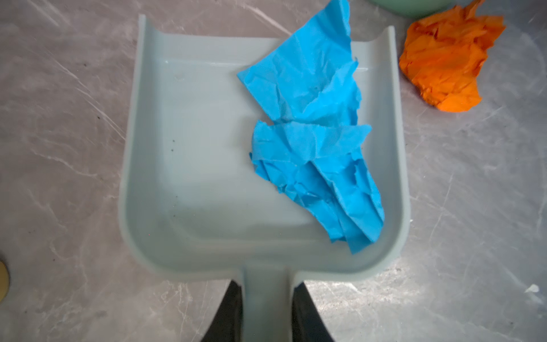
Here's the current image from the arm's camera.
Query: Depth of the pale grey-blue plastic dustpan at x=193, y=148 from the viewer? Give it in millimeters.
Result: The pale grey-blue plastic dustpan at x=193, y=148 sits about 106 millimetres away.
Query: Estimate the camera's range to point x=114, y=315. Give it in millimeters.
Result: The camera is 193 millimetres from point x=114, y=315.
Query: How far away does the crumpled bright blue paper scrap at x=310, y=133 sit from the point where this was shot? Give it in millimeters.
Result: The camera is 87 millimetres from the crumpled bright blue paper scrap at x=310, y=133.
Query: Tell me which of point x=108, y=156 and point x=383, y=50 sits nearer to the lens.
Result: Point x=383, y=50 is nearer the lens.
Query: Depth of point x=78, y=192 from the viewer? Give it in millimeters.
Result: I'd estimate 211 millimetres.
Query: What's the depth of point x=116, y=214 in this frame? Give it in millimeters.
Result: Depth: 207 millimetres.
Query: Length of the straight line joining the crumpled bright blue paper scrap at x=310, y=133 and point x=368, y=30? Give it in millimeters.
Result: My estimate is 229 millimetres.
